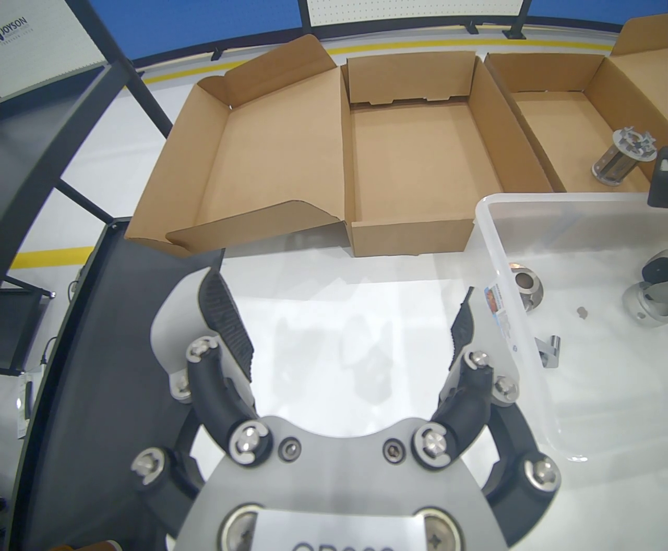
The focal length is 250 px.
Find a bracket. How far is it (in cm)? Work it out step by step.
Position in the image: (548, 350)
Endpoints: (547, 340), (547, 368)
Size in the image = 368 - 340 = 28 px
Physical size ≈ 2.6 cm
Depth = focal length × physical size / size in the image = 250 × 2.6 / 28 = 23.2 cm
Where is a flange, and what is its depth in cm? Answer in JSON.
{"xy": [527, 284], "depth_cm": 25.6}
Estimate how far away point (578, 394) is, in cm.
21.9
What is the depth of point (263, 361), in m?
0.266
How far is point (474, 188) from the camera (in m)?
0.324
